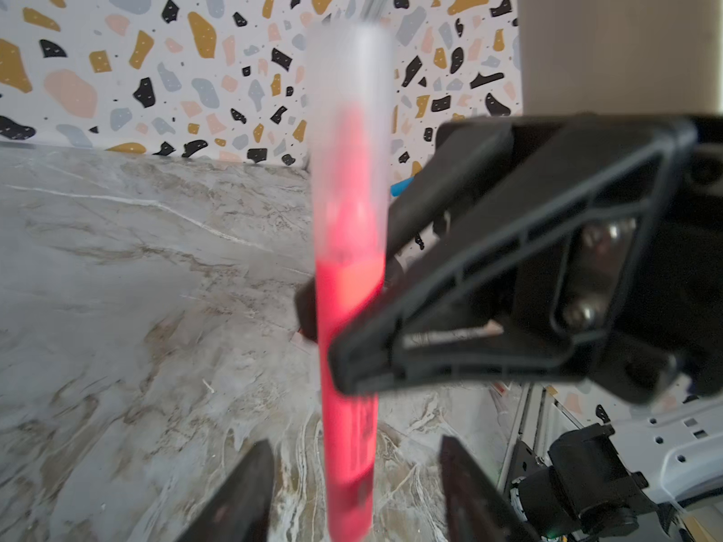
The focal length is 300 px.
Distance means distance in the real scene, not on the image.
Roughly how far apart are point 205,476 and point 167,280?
21.7 centimetres

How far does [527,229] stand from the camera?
68mm

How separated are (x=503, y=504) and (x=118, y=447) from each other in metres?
0.29

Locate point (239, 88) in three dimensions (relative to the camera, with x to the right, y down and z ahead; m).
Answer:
(-0.237, -0.330, 0.601)

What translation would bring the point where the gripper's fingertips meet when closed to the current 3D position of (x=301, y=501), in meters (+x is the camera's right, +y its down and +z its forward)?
(-0.055, 0.146, 0.180)

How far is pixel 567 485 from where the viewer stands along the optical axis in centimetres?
33.0

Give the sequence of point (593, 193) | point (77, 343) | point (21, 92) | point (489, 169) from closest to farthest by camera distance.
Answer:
point (593, 193) → point (489, 169) → point (77, 343) → point (21, 92)

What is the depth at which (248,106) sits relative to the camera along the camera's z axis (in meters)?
0.64

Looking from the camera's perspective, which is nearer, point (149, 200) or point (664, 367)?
point (664, 367)

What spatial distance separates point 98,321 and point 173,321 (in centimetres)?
6.3

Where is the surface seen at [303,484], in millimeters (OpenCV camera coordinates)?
(-56, 192, 285)

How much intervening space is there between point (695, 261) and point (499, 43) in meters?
0.66

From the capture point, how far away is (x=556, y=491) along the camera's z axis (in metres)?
0.35

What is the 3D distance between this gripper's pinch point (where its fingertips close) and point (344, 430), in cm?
2.0

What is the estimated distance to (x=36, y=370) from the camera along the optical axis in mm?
244

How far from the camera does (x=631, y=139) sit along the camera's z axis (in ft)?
0.22

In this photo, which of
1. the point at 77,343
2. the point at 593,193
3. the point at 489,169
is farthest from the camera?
the point at 77,343

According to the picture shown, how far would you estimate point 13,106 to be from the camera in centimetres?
40.4

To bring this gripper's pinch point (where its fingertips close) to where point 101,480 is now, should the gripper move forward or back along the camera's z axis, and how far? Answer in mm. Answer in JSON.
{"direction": "forward", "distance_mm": 125}

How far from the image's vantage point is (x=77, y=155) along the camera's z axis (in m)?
0.44

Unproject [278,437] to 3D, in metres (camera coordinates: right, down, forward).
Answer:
(-0.085, 0.159, 0.303)

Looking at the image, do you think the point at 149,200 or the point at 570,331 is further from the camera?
the point at 149,200

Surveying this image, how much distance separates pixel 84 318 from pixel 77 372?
5.6cm

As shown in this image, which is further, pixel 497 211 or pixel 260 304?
pixel 260 304

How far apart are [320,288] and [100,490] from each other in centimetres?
27.5

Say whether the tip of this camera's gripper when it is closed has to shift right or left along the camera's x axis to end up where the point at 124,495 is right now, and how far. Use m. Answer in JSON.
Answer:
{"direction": "left", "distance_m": 0.175}

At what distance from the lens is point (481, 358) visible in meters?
0.08
